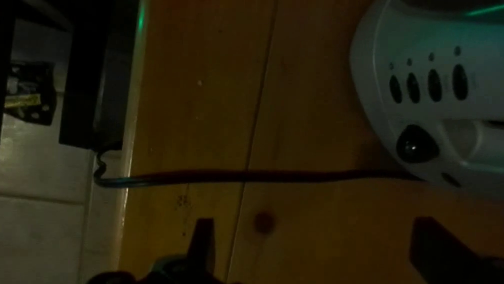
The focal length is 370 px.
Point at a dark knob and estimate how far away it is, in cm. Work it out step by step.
Position in the image: (418, 145)
Opposite edges: (400, 134), (431, 159)
Apparent span = √((431 - 400)² + (159 - 134)²) = 40 px
Actual span ≈ 2.3 cm
Distance from the camera = focal length · actual span / apparent span = 370 · 2.3 / 40 = 21.3 cm
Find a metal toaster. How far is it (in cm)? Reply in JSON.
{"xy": [494, 107], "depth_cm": 16.4}
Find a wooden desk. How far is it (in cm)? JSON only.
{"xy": [194, 124], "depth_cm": 25.0}
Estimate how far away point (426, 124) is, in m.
0.205
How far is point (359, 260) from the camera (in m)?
0.301
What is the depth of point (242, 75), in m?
0.250
